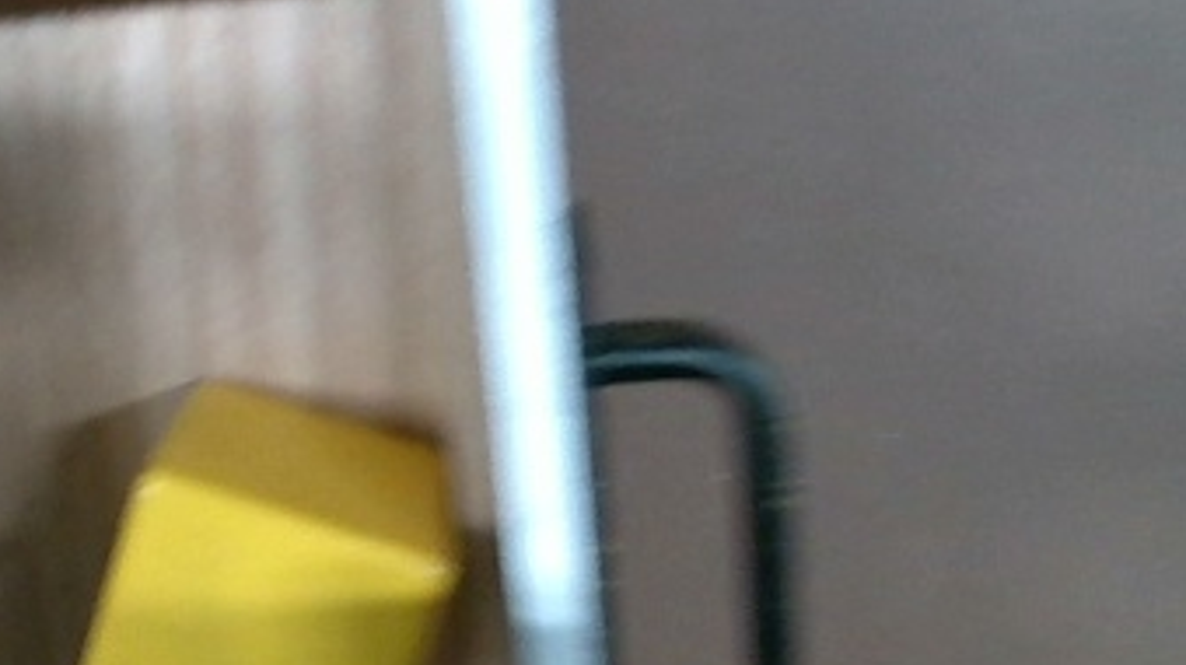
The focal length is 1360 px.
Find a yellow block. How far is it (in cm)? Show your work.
Location: (288, 561)
Opposite edges: (112, 554), (427, 648)
Span in pixels = sqrt((427 - 112)^2 + (648 - 554)^2) = 329 px
True span: about 4.4 cm
Distance from the camera = focal length * true span / span in pixels = 1360 * 4.4 / 329 = 18.2 cm
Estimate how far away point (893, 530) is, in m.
0.37
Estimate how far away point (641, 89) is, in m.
0.35
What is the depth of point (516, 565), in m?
0.18
